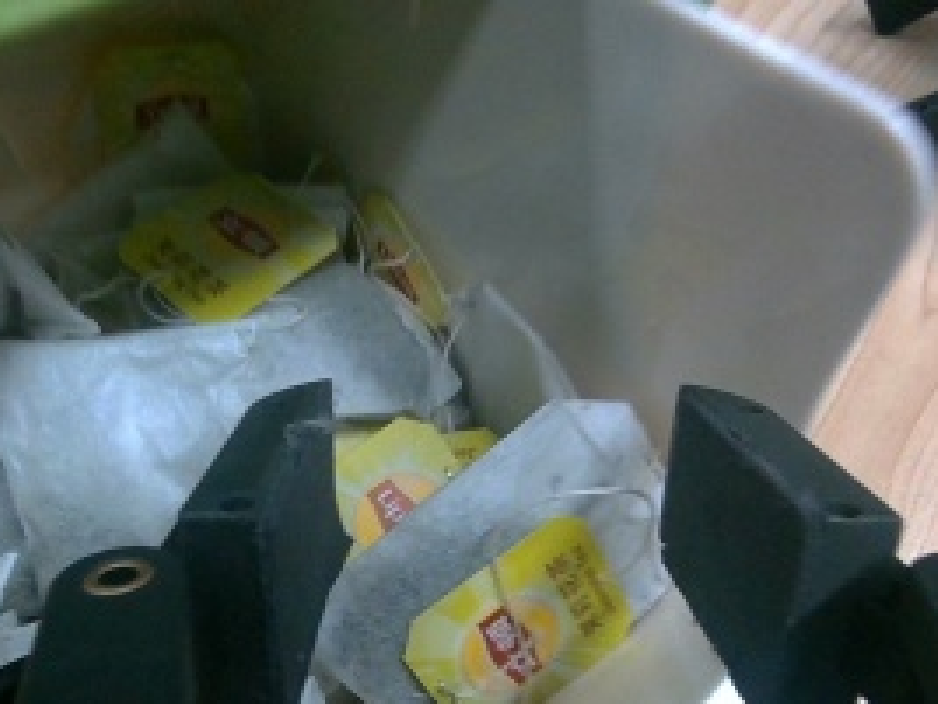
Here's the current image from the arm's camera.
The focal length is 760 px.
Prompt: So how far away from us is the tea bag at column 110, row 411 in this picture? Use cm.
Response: The depth is 10.1 centimeters.

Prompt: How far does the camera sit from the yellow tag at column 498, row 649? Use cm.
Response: The yellow tag at column 498, row 649 sits about 10.6 centimeters away.

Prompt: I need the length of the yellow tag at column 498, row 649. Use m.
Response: I'd guess 0.031 meters.

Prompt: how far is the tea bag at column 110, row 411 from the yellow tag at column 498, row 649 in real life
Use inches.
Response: It comes to 2.4 inches.

